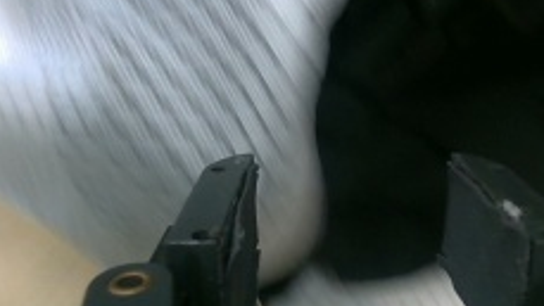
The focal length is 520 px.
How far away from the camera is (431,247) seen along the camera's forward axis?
209 millimetres

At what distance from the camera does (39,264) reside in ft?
0.778

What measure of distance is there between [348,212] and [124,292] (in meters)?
0.155

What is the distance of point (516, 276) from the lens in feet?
0.242

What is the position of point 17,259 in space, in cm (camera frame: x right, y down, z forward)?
(-11.4, 4.8, 24.0)

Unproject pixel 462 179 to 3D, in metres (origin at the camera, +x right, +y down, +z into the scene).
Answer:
(0.035, 0.005, 0.093)

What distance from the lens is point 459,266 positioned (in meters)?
0.094

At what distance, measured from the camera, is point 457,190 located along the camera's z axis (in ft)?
0.312

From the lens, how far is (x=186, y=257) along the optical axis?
72 millimetres

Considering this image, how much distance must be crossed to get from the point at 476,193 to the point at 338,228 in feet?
0.432

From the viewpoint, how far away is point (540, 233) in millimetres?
71

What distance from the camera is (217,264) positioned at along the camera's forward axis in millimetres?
72

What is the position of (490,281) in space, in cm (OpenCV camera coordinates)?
(3.6, 2.1, 8.2)

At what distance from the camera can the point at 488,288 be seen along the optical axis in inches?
3.27
